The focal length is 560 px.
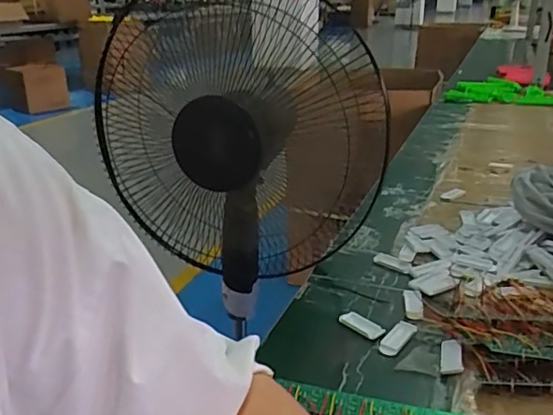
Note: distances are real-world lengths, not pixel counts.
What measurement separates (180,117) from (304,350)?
34.3 centimetres

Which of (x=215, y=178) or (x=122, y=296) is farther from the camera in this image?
(x=215, y=178)

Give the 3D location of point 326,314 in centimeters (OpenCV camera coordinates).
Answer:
(5.9, 12.7, 66.1)

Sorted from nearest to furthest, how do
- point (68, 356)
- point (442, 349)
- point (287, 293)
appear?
point (68, 356) → point (442, 349) → point (287, 293)

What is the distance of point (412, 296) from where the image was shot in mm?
682

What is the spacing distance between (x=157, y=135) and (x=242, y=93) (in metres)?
0.138

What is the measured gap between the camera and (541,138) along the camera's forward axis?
52.35 inches

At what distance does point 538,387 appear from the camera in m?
0.505

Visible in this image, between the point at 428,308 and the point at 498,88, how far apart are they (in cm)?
134.9

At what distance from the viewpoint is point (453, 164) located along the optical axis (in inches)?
45.42

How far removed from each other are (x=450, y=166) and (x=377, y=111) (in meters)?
0.205

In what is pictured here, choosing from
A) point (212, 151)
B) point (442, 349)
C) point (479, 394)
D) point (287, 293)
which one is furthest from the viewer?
point (287, 293)

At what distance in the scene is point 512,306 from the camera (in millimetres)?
639

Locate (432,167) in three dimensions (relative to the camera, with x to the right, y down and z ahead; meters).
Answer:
(0.330, -0.084, 1.173)

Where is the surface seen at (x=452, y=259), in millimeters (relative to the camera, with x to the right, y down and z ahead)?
(239, 70, 754)

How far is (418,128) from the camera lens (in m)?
1.480

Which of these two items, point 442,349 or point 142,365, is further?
point 442,349

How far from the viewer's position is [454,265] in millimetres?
741

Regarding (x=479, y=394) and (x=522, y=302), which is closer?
(x=479, y=394)

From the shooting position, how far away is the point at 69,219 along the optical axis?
259 mm

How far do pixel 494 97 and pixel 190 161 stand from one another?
1.303 metres

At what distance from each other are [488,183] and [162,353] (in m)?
0.909
